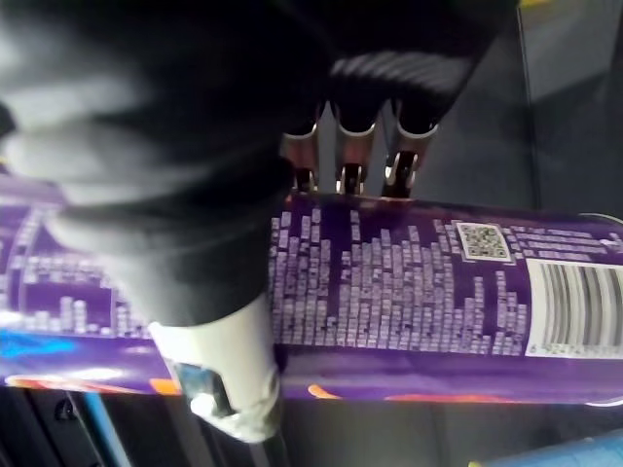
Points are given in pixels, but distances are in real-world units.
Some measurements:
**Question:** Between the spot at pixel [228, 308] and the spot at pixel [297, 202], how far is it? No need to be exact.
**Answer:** Looks like 5 centimetres.

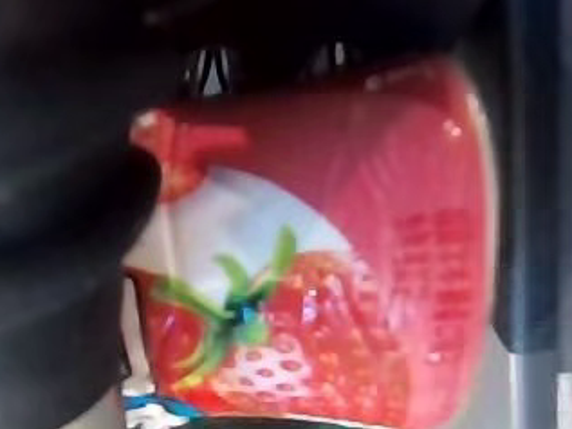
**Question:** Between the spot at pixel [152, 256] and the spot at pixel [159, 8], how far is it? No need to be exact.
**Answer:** Looks like 4 centimetres.

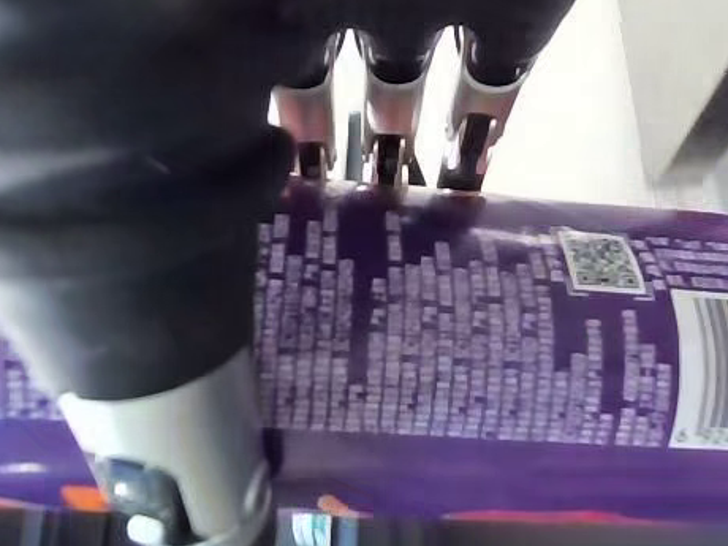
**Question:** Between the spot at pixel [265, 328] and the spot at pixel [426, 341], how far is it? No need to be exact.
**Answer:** Looks like 3 centimetres.

